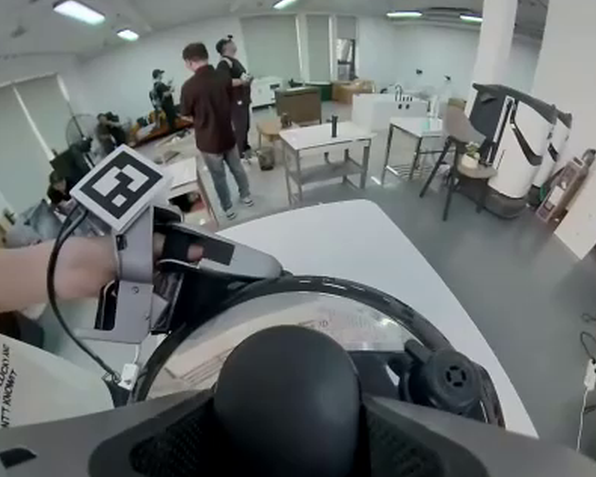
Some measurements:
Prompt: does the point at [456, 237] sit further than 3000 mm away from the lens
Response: no

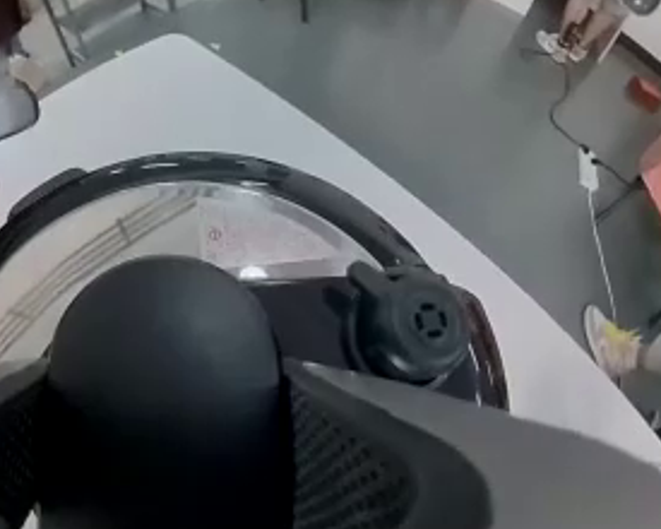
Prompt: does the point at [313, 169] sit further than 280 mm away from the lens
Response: yes

